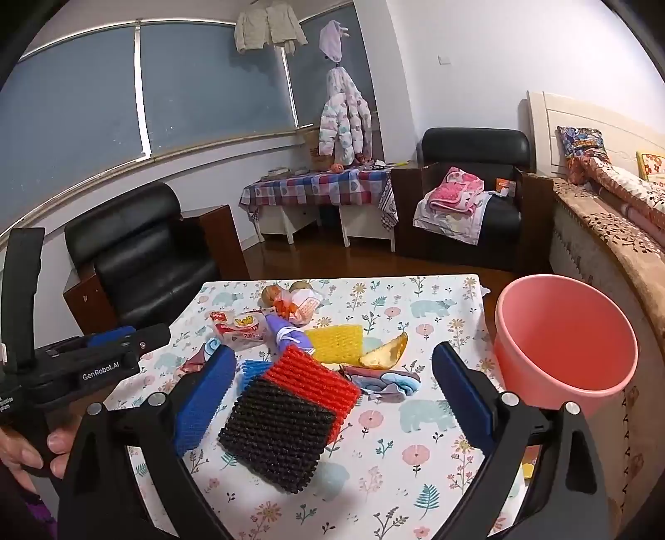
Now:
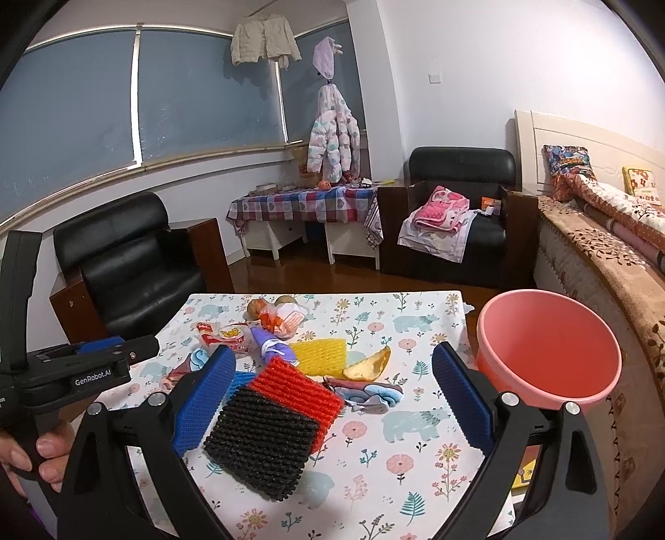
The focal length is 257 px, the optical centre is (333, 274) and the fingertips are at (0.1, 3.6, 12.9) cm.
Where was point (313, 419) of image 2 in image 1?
[329, 409]
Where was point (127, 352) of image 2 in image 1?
[136, 343]
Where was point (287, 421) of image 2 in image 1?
[302, 412]
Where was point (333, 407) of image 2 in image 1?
[349, 397]
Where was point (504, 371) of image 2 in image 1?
[521, 359]
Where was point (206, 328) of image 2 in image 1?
[220, 317]
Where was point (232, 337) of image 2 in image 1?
[247, 326]
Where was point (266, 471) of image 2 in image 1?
[280, 463]
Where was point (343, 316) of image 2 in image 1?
[359, 301]
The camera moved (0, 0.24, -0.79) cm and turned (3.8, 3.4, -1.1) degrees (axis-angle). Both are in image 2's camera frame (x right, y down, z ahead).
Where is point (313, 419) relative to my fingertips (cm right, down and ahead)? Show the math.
In image 1: (329, 409)
Lens distortion: too large to triangulate
Depth ≈ 17.8 cm
Right of the camera ≈ -1.6 cm
Down from the camera ≈ 11.4 cm
From the fingertips = (right, down, depth) − fingertips = (-1.6, 11.4, 17.8) − (0.1, 3.6, 12.9) = (-1.7, 7.8, 4.9) cm
Is that point where the fingertips would close? no
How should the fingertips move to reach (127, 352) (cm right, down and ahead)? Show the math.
In image 1: (136, 343)
Lens distortion: too large to triangulate
Depth ≈ 13.5 cm
Right of the camera ≈ -15.0 cm
Down from the camera ≈ 5.7 cm
From the fingertips = (right, down, depth) − fingertips = (-15.0, 5.7, 13.5) − (0.1, 3.6, 12.9) = (-15.1, 2.1, 0.6) cm
Is that point where the fingertips would close? no
